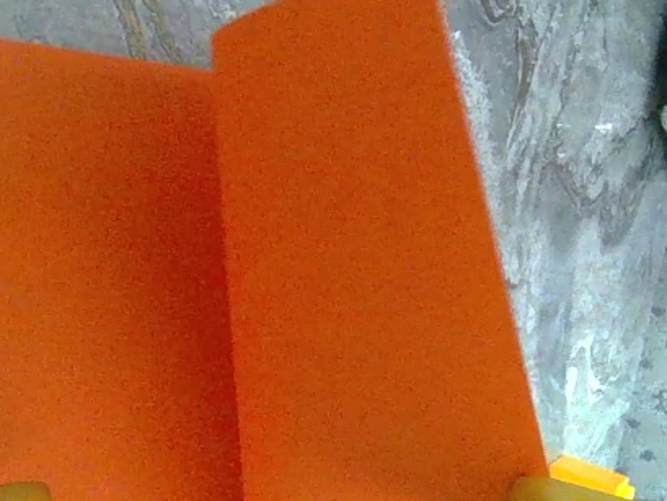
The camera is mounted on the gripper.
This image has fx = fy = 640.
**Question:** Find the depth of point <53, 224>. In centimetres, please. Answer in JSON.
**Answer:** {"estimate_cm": 9.7}

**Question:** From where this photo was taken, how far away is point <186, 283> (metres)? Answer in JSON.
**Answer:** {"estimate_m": 0.120}

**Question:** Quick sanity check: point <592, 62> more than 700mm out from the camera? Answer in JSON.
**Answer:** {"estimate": false}

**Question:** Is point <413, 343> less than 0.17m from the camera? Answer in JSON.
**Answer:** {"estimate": true}

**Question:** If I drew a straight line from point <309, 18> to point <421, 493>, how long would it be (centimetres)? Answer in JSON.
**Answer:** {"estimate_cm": 7.4}

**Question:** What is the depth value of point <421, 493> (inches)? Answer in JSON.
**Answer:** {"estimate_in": 3.9}

